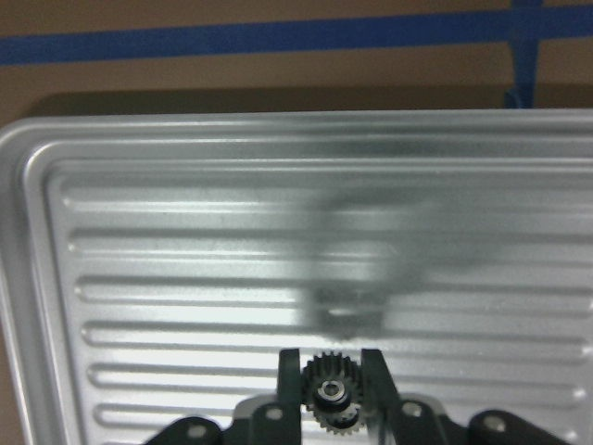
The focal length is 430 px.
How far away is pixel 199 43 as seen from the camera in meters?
0.153

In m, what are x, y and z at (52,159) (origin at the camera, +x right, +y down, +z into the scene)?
(-0.096, -0.023, 0.165)

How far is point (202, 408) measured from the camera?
186mm

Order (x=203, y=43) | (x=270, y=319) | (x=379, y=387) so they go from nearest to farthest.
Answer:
1. (x=379, y=387)
2. (x=203, y=43)
3. (x=270, y=319)

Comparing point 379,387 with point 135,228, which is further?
point 135,228

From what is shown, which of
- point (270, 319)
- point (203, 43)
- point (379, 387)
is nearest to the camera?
point (379, 387)

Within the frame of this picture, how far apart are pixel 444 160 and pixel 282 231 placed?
0.065 metres

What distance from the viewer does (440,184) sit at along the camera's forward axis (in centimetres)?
15.5

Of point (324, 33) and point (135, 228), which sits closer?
point (324, 33)

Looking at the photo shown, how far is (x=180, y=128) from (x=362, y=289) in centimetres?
9.2

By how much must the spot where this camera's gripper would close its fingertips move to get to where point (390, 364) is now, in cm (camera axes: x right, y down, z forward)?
(2.5, -0.1, 1.4)

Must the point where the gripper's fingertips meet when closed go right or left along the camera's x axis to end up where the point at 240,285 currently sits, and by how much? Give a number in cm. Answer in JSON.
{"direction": "left", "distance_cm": 3.5}

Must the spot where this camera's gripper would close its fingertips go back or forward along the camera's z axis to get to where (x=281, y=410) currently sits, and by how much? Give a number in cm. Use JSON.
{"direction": "back", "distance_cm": 4.6}

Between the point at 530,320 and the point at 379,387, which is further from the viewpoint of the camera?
the point at 530,320

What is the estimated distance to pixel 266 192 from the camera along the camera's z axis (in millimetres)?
161

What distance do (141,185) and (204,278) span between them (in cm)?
4.4

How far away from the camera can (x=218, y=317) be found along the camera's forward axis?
0.575 feet

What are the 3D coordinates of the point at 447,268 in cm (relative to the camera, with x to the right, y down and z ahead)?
(5.5, 1.8, 16.2)

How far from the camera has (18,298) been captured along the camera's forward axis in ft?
0.589

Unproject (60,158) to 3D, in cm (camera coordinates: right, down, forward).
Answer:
(-9.3, -2.4, 16.4)

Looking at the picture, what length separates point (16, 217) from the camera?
172mm

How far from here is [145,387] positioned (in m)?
0.186

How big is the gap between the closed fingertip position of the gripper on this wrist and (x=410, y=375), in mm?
36

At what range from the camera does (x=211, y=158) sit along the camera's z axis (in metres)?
0.160

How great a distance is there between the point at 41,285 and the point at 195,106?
0.100 metres

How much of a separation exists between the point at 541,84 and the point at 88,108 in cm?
16.4

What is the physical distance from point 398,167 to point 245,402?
0.112 metres
